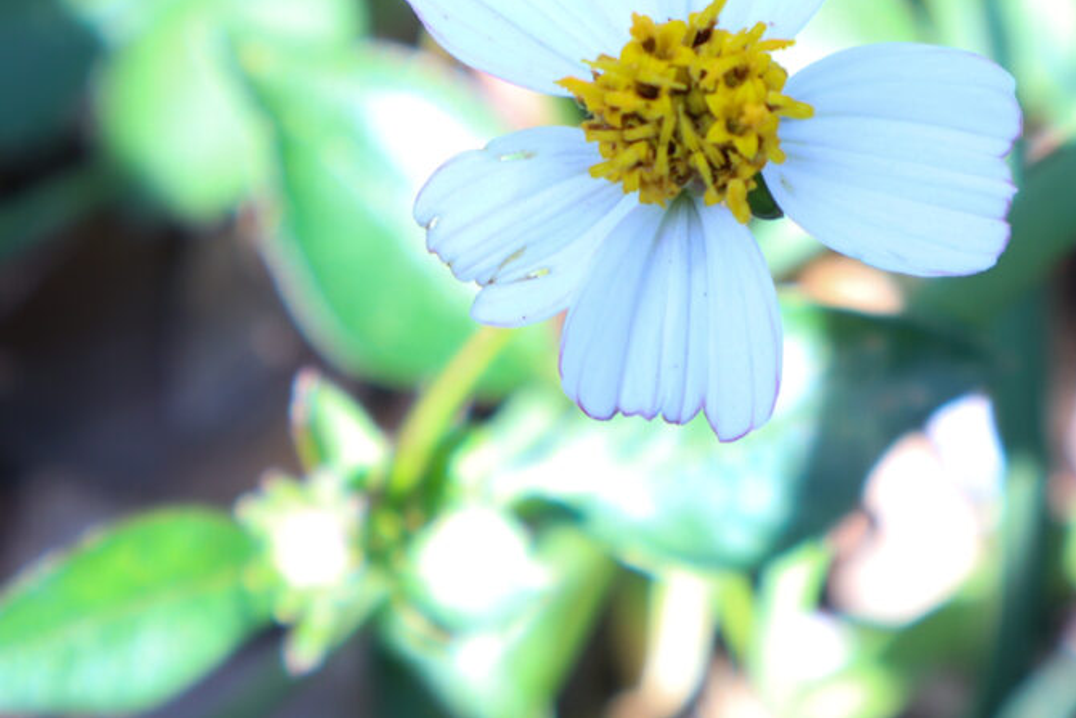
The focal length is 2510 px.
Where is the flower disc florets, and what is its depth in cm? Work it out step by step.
Position in the image: (689, 108)
Edge pixels: (588, 118), (808, 105)
Size in pixels = sqrt((808 - 588)**2 + (118 - 105)**2) = 220 px
True size ~ 1.0 cm
Distance from the camera = focal length * true size / size in pixels = 2510 * 1.0 / 220 = 11.4 cm
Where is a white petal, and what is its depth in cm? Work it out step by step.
Position in the image: (900, 158)
Edge pixels: (786, 121), (1012, 193)
Size in pixels = sqrt((1012 - 786)**2 + (193 - 121)**2) = 237 px
True size ~ 1.1 cm
Distance from the camera = focal length * true size / size in pixels = 2510 * 1.1 / 237 = 11.6 cm
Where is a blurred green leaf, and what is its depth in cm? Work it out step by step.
Position in the image: (757, 471)
Edge pixels: (500, 495), (978, 367)
Size in pixels = sqrt((978 - 500)**2 + (495 - 367)**2) = 495 px
True size ~ 2.5 cm
Distance from the camera = focal length * true size / size in pixels = 2510 * 2.5 / 495 = 12.7 cm
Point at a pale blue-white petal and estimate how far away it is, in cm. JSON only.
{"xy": [675, 320], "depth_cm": 11.2}
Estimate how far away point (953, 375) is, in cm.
12.8
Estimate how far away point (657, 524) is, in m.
0.128
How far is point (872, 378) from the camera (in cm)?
12.8
